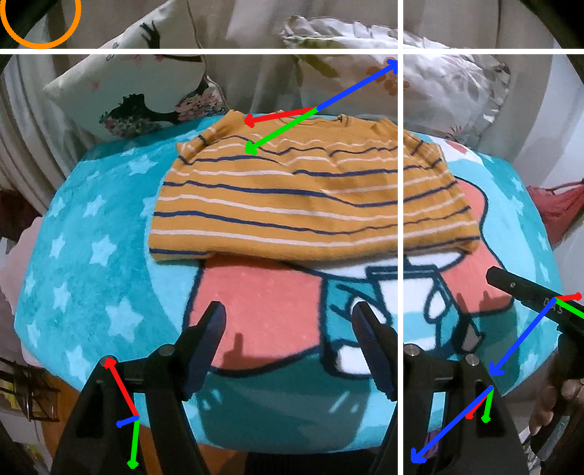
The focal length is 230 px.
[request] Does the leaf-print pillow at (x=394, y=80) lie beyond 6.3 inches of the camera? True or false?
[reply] true
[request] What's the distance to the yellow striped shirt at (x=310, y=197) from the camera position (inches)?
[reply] ~9.1 inches
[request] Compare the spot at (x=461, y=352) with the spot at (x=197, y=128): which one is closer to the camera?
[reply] the spot at (x=461, y=352)
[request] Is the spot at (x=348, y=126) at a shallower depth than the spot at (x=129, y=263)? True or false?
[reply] false
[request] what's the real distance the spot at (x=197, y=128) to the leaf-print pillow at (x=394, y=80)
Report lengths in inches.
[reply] ~14.8 inches
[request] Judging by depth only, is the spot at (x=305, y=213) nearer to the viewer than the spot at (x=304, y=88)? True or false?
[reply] true
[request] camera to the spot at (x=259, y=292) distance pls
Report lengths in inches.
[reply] ~8.5 inches
